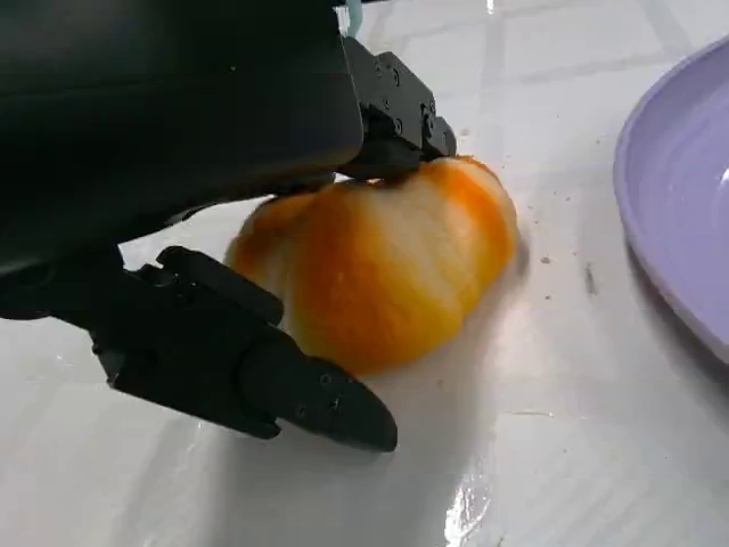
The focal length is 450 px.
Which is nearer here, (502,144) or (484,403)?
(484,403)

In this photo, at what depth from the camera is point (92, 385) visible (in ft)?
0.629

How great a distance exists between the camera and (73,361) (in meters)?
0.206

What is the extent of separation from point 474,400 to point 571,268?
0.198 ft

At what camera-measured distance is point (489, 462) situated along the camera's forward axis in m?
0.124

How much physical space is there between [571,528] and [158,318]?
106mm

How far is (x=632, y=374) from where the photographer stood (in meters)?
0.127

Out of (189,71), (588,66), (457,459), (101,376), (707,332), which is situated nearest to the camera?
(189,71)

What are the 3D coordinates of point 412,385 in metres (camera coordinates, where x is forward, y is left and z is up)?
(0.147, -0.014, -0.036)

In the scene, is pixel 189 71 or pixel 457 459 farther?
pixel 457 459

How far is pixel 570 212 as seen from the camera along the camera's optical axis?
0.576 ft

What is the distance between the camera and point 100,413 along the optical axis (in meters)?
0.179

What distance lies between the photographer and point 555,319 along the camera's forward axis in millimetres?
146

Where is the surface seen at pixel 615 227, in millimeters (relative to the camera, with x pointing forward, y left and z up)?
(164, -90, 18)

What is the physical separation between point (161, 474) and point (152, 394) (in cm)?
9.1

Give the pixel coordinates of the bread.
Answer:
(387,268)

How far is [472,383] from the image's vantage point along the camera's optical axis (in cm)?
14.1

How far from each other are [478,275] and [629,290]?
0.162 feet
